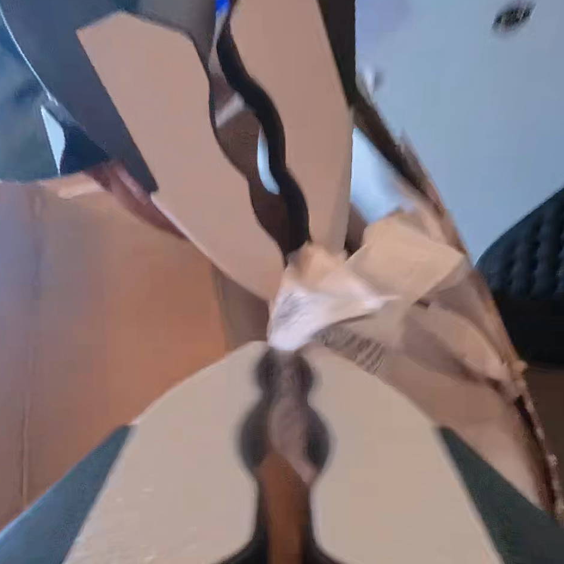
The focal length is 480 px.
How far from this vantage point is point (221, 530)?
2.65 inches

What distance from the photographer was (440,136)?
507 mm

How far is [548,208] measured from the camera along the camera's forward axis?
1.286 feet

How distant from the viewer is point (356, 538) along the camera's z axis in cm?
6.6

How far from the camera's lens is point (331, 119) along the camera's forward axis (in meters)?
0.154

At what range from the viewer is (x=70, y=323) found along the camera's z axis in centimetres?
20.7

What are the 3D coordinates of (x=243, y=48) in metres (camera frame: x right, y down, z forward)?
(-0.010, -0.060, 0.146)

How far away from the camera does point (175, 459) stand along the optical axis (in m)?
0.082

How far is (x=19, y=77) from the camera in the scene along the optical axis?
3468 millimetres

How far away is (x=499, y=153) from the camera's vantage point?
1.514ft
